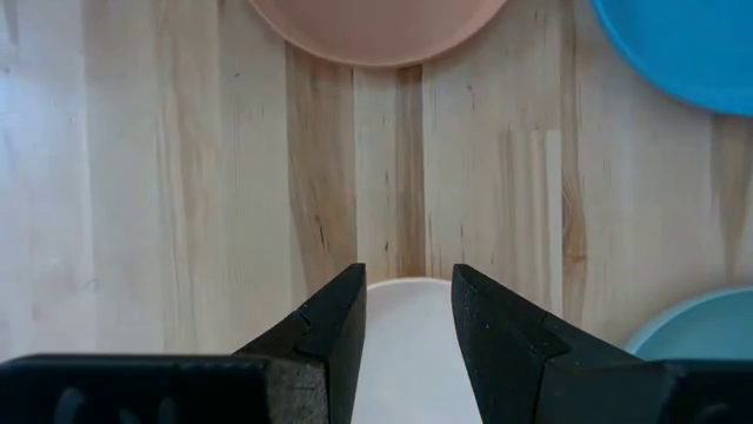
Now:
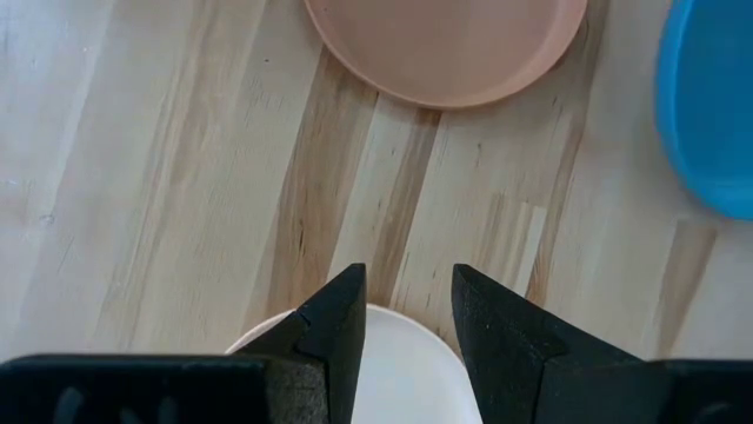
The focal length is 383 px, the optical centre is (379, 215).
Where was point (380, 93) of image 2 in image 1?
[354, 68]
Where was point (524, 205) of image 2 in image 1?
[534, 133]
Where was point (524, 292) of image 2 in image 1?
[559, 222]
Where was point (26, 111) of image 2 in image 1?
[44, 192]
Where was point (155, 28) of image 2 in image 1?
[127, 78]
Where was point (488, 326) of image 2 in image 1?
on the gripper
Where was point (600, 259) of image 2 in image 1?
[633, 164]
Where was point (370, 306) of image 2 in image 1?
[401, 281]
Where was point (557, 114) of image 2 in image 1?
[542, 28]
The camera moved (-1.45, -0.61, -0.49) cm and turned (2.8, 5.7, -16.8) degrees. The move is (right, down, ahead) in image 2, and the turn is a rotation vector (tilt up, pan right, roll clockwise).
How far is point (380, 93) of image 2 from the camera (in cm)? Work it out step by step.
Match in image 1: (354, 68)
Lens distortion: small
Without the rotation = (354, 68) rotated by (-2.8, -5.7, 16.8) degrees = (357, 82)
Parallax in x = 357 - 380 = -23 px
Pixels from centre = 357 - 379 = -22 px
Depth = (focal length * move right - pixels from centre * move ahead) / parallax = (383 * (-1.45) - (-22) * (-0.49)) / (-23) = (-555.35 - 10.78) / (-23) = -566.13 / (-23) = 24.6 cm
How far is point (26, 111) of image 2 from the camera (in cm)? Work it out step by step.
Match in image 1: (44, 192)
Lens distortion: small
Without the rotation = (44, 192) rotated by (-2.8, -5.7, 16.8) degrees = (-5, 99)
Parallax in x = -5 - 26 = -31 px
Pixels from centre = -5 - 379 = -384 px
Depth = (focal length * move right - pixels from centre * move ahead) / parallax = (383 * (-1.45) - (-384) * (-0.49)) / (-31) = (-555.35 - 188.16) / (-31) = -743.51 / (-31) = 24.0 cm
